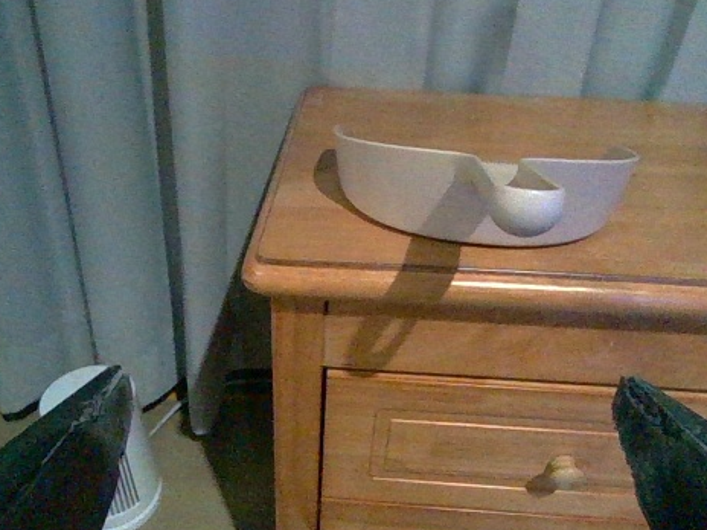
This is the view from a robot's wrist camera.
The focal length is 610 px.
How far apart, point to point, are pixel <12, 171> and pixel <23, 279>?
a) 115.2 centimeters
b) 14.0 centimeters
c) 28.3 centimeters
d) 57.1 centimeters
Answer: b
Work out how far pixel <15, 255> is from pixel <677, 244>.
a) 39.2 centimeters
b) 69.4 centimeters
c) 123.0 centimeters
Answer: b
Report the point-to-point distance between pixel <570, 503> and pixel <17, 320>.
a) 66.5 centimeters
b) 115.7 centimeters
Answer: a
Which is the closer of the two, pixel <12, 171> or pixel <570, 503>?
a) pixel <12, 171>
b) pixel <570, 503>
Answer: b
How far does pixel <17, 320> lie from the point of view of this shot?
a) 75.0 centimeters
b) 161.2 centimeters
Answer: a
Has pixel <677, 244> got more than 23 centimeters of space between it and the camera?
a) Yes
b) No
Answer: a
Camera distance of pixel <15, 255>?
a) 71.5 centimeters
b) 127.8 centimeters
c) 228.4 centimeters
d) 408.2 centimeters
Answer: a
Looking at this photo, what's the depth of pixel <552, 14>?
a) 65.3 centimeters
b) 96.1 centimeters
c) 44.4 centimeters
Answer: a
